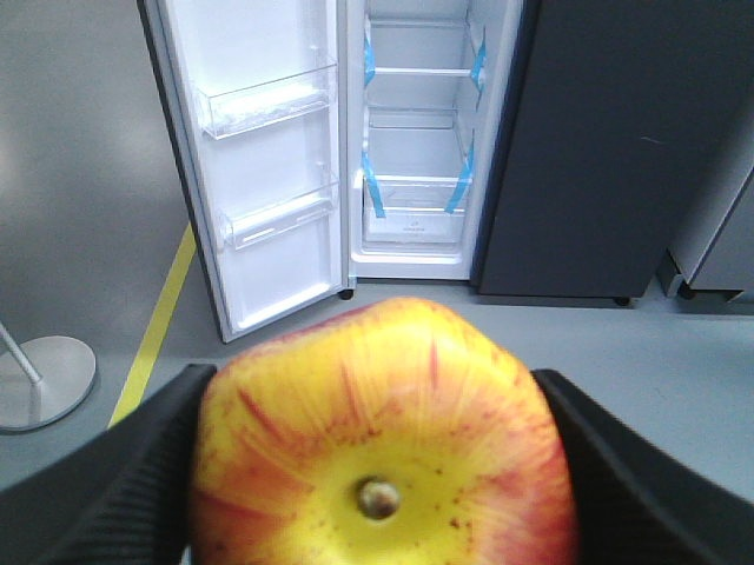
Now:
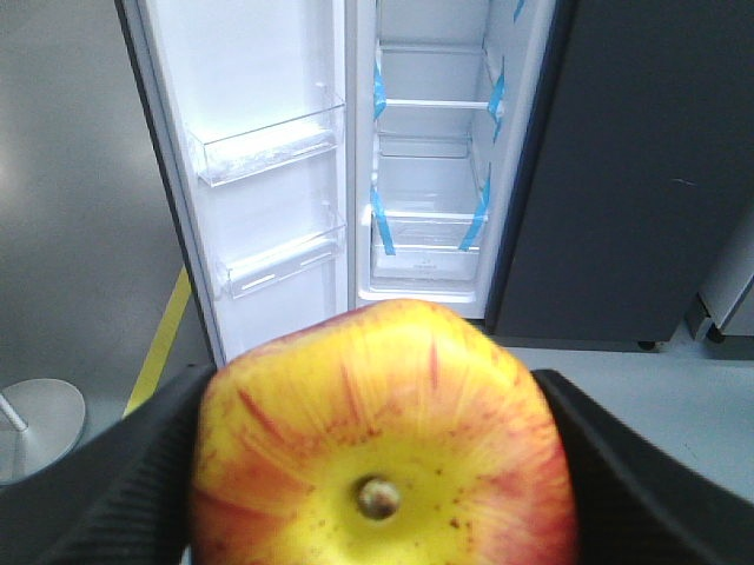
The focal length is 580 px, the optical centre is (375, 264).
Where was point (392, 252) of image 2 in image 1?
[383, 215]
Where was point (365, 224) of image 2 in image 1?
[357, 187]
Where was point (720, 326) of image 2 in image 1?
[689, 281]
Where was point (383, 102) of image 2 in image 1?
[372, 71]
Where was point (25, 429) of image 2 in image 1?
[39, 380]
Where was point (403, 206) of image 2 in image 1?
[392, 170]
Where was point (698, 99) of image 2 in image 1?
[660, 60]
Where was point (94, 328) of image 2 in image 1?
[100, 293]
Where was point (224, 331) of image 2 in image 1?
[226, 285]
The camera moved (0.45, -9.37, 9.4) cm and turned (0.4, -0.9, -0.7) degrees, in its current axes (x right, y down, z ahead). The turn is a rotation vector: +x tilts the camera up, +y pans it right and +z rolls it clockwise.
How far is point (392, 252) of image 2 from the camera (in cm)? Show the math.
In image 1: (383, 215)
Lens distortion: small
With the camera's turn undone = (383, 215) rotated by (-0.4, 0.9, 0.7) degrees = (393, 219)
Disparity in y = 219 − 252 = -33 px
Pixels from centre = 219 − 264 = -45 px
Depth = (focal length × move down − pixels from centre × move ahead) ÷ disparity = (580 × (-9.37) − (-45) × 9.4) ÷ (-33) = (-5434.6 − (-423)) ÷ (-33) = -5011.6 ÷ (-33) = 151.9 cm
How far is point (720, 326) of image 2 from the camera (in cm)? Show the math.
In image 1: (689, 281)
Lens distortion: small
With the camera's turn undone = (689, 281) rotated by (-0.4, 0.9, 0.7) degrees = (701, 289)
Disparity in y = 289 − 326 = -37 px
Pixels from centre = 289 − 264 = 25 px
Depth = (focal length × move down − pixels from centre × move ahead) ÷ disparity = (580 × (-9.37) − 25 × 9.4) ÷ (-37) = (-5434.6 − 235) ÷ (-37) = -5669.6 ÷ (-37) = 153.2 cm
